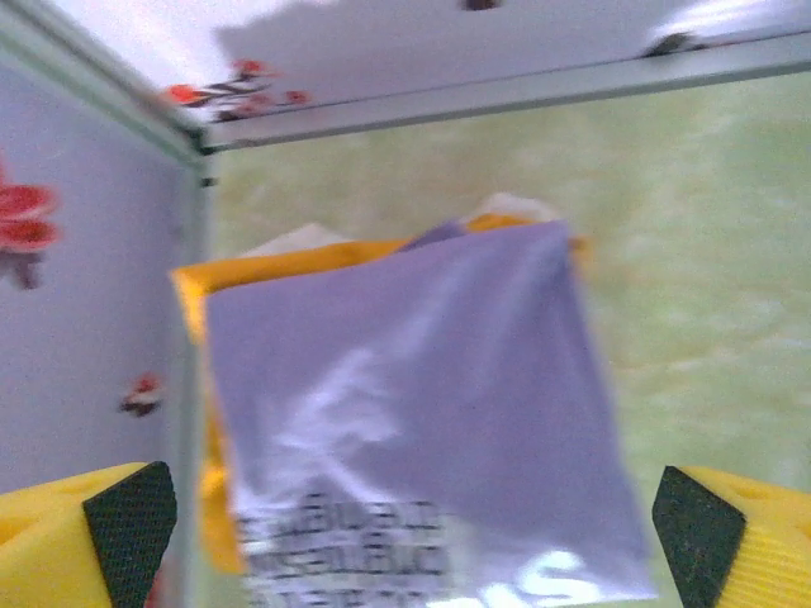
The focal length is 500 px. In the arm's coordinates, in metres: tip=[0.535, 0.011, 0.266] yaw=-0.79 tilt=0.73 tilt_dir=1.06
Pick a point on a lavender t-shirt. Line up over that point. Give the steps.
Lavender t-shirt: at (418, 392)
Spot straight below the gripper: (486, 424)
Gap right in the image ≈ -0.033 m
Gap up in the image ≈ 0.015 m
Image right, in the arm's axes = (cos(yaw), sin(yaw)) = (cos(-0.79), sin(-0.79)) = (0.704, -0.710)
Image up, in the arm's axes = (-sin(yaw), cos(yaw)) = (0.710, 0.704)
Move = gap right × image right + gap up × image up = -0.033 × (0.704, -0.710) + 0.015 × (0.710, 0.704) = (-0.013, 0.034) m
Target = tip + move = (0.535, 0.011) + (-0.013, 0.034) = (0.522, 0.045) m
Length of the move = √((-0.013)² + 0.034²) = 0.036 m
Lined up before moving (within 0.02 m)? 0.036 ≥ 0.02, so no
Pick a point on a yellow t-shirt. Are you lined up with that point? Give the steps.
Yellow t-shirt: at (199, 297)
Spot straight below the gripper: (486, 424)
Gap right in the image ≈ -0.164 m
Gap up in the image ≈ 0.069 m
Image right, in the arm's axes = (cos(yaw), sin(yaw)) = (cos(-0.79), sin(-0.79)) = (0.704, -0.710)
Image up, in the arm's axes = (-sin(yaw), cos(yaw)) = (0.710, 0.704)
Move = gap right × image right + gap up × image up = -0.164 × (0.704, -0.710) + 0.069 × (0.710, 0.704) = (-0.066, 0.165) m
Target = tip + move = (0.535, 0.011) + (-0.066, 0.165) = (0.469, 0.176) m
Length of the move = √((-0.066)² + 0.165²) = 0.178 m
Lined up (within 0.02 m)? 0.178 ≥ 0.02, so no
